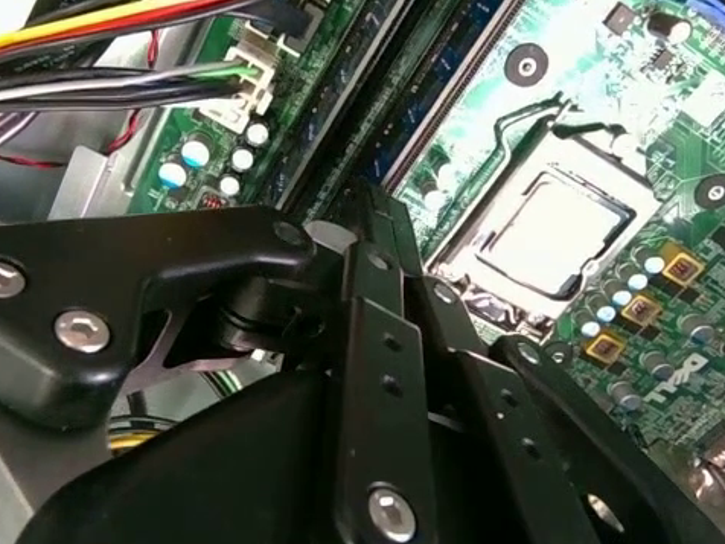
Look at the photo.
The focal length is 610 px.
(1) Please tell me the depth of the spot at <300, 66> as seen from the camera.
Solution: around 6.3 inches
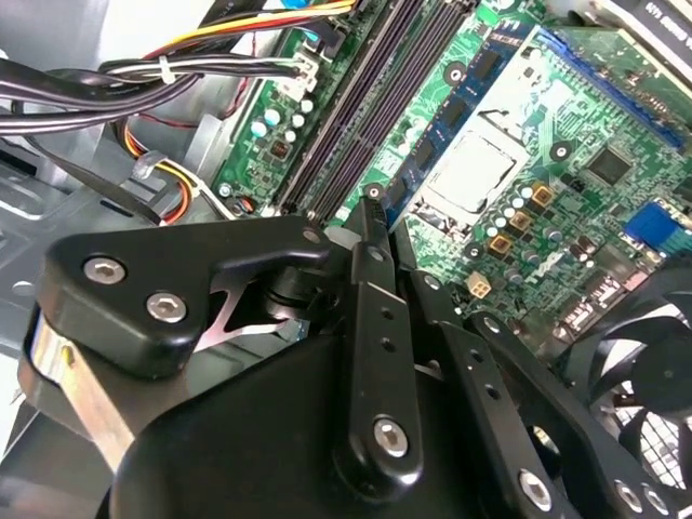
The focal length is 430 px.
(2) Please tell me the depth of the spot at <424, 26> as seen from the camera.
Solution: around 7.9 inches
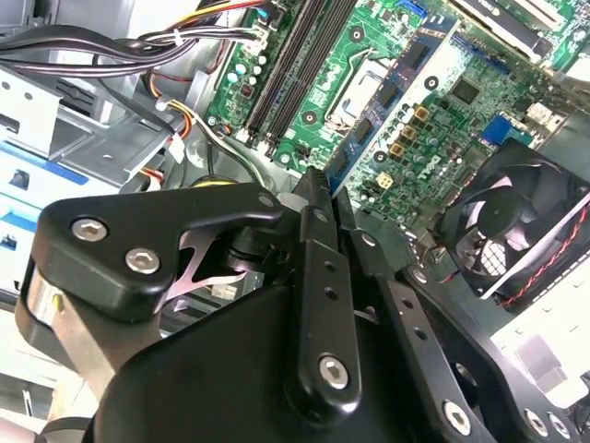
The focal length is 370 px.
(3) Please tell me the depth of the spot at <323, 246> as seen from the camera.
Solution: around 4.1 inches
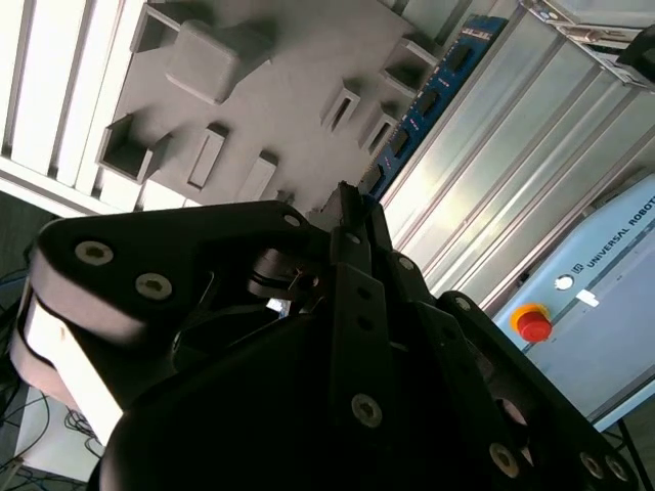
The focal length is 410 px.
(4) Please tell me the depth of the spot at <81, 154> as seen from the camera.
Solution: around 14.0 inches
